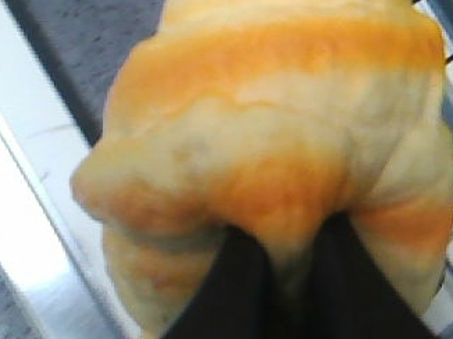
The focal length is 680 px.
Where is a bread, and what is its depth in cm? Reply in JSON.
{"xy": [278, 107], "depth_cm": 10.2}
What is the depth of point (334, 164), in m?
0.102
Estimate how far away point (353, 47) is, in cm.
10.8
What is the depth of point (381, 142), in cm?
10.9
